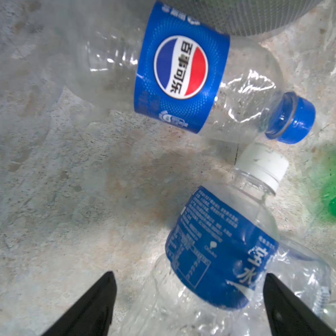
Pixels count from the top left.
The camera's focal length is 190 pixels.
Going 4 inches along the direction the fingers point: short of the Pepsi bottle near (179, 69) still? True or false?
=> False.
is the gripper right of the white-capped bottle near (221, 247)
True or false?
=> False.
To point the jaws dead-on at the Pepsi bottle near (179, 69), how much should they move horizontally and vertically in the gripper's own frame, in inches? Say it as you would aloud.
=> Left: zero inches, up: three inches.
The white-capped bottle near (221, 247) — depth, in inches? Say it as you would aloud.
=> Four inches.
